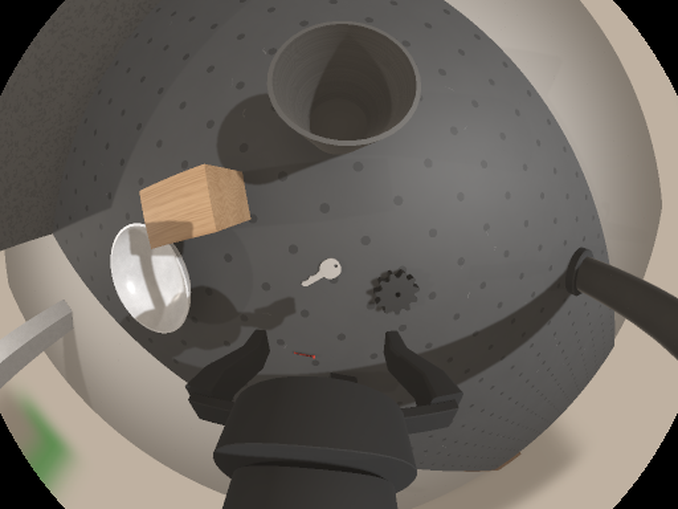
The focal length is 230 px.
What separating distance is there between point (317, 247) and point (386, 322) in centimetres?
12.3

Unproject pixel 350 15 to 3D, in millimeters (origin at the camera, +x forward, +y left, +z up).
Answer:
(171, -13, 284)

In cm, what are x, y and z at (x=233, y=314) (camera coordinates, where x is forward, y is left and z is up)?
(25.9, 12.9, -7.4)

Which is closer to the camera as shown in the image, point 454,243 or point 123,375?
point 454,243

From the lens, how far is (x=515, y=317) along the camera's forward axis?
0.28m

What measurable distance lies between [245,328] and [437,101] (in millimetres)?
352

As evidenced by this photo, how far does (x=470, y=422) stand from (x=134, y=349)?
6.663ft

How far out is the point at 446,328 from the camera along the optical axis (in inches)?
10.91

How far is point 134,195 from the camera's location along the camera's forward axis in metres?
0.21

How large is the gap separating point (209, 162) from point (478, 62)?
1.158 ft

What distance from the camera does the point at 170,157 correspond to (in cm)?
20.7

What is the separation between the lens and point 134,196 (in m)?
0.21

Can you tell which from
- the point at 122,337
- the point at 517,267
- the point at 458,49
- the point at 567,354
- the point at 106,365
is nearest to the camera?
the point at 458,49

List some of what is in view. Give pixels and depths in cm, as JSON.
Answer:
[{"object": "gear", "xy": [397, 297], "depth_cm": 24.8}, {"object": "block", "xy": [193, 204], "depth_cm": 14.8}, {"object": "key", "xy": [325, 271], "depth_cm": 24.6}, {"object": "bowl", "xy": [150, 280], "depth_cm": 24.0}, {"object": "cup", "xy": [343, 85], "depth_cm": 17.4}]

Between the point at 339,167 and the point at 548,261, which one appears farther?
the point at 548,261

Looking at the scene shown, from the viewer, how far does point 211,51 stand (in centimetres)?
17.4

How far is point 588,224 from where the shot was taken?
25.0 centimetres

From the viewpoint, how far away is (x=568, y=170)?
22.5cm
